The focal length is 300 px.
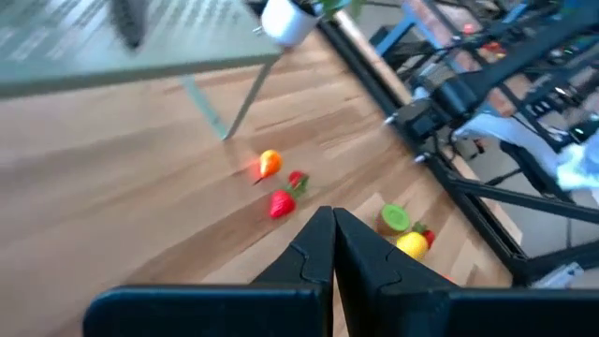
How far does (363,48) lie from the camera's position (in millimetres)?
798

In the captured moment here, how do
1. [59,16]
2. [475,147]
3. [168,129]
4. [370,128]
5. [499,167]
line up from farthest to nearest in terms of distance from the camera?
[475,147], [499,167], [370,128], [168,129], [59,16]

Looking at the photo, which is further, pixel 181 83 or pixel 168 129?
pixel 181 83

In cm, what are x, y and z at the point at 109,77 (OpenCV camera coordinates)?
(-11.9, -5.8, 18.7)

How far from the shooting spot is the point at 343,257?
0.081 m

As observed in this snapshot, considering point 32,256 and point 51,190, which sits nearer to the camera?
point 32,256

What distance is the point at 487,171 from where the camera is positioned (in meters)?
2.583

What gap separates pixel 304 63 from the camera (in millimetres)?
607

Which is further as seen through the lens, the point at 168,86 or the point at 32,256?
the point at 168,86

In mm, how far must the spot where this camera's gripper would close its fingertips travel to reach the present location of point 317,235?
31

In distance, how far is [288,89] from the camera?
0.535 m

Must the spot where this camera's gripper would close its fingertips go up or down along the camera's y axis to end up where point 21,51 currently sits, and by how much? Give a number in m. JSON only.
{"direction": "up", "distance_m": 0.082}

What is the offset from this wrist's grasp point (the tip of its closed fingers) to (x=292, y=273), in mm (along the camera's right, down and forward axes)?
(-12, 2, -49)

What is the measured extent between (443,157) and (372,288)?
27.15 inches

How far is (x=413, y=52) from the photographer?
7.431ft

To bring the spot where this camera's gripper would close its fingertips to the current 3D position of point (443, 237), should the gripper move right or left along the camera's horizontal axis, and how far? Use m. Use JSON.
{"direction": "right", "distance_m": 0.252}

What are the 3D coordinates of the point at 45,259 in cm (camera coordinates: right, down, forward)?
(-20.4, 7.1, 23.9)

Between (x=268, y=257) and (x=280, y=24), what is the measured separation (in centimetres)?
41.7

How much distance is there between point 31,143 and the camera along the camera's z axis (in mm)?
274

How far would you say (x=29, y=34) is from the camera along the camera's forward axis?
166mm

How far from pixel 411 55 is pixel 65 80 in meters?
2.554

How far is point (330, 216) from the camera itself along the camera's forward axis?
9.4 cm

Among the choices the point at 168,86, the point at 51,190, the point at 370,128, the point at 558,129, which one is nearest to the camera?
the point at 51,190

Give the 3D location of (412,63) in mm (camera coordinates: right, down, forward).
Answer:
(960, -934, 2612)

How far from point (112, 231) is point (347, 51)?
61.4 centimetres

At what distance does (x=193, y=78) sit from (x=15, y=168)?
0.231 meters

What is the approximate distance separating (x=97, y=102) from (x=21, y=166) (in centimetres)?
10.0
